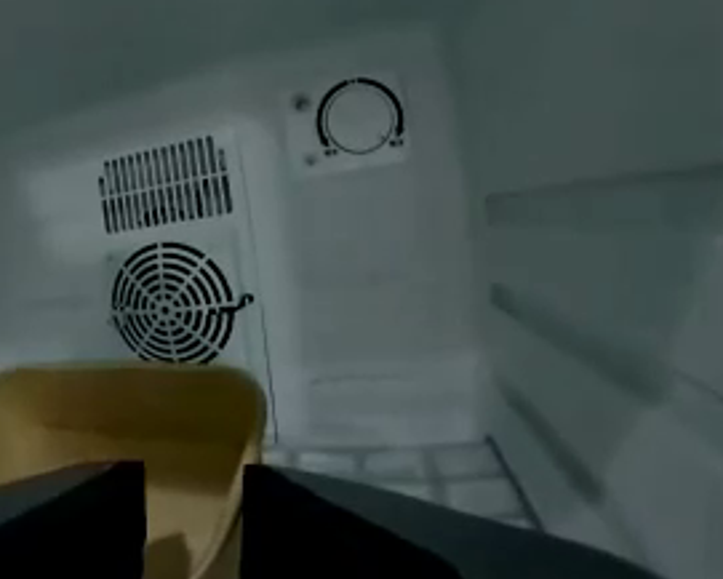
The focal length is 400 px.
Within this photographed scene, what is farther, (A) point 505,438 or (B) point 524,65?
(A) point 505,438

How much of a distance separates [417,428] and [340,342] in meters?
0.067

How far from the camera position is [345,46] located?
0.666ft

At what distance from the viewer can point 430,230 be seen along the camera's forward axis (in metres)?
0.225

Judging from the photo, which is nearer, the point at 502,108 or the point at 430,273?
the point at 502,108

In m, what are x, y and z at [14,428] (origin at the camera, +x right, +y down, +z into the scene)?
(-0.156, 0.071, 0.137)

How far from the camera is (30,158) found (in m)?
0.204

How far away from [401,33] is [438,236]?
107mm

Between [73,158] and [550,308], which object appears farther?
[73,158]

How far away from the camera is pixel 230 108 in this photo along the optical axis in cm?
20.9

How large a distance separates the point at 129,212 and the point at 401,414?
20.5cm

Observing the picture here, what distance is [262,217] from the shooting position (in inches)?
8.72

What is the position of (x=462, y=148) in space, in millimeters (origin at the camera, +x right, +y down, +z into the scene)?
(54, -70, 212)

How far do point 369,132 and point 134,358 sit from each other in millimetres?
198

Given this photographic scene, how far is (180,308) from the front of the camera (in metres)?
0.217

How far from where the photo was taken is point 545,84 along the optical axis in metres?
0.130

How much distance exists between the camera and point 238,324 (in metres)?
0.226

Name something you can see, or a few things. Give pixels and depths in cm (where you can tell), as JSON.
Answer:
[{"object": "tan open container", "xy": [92, 425], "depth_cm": 14.7}, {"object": "wire shelf", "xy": [401, 465]}, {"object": "dial", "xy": [356, 121], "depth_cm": 21.4}]
